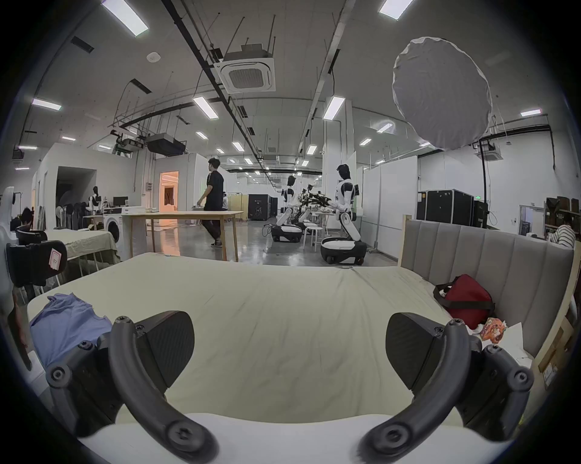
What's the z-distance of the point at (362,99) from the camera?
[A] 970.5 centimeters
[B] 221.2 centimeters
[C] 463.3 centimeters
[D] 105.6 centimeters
C
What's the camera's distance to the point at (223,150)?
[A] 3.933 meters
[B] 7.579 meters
B
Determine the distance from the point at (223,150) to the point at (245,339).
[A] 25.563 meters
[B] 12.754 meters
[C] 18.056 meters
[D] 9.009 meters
D
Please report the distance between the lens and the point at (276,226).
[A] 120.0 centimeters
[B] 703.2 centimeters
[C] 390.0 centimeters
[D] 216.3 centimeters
C
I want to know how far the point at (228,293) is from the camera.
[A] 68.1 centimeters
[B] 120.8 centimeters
A
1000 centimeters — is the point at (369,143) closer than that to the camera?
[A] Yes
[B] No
A
